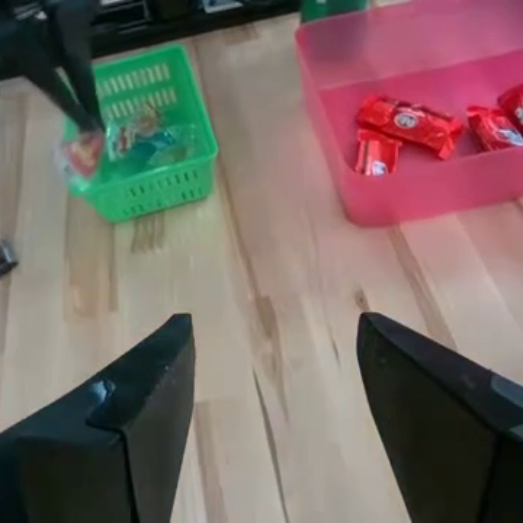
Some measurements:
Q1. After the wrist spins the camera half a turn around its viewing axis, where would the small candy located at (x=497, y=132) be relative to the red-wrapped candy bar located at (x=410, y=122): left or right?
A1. Left.

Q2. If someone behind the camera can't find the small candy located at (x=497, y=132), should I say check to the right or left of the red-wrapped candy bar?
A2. Right.

